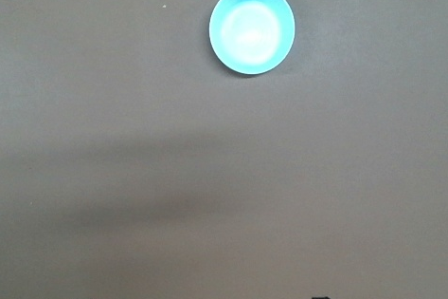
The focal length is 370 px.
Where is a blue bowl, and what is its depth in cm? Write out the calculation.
Pixel: (251, 26)
Opposite edges: (209, 29), (294, 29)
Apparent size = 294 − 209 = 85 px
Actual size ≈ 12.4 cm
Distance = focal length × actual size ÷ apparent size = 370 × 12.4 ÷ 85 = 54.0 cm
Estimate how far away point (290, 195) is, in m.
0.60
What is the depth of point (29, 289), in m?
0.65
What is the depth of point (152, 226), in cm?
62.0
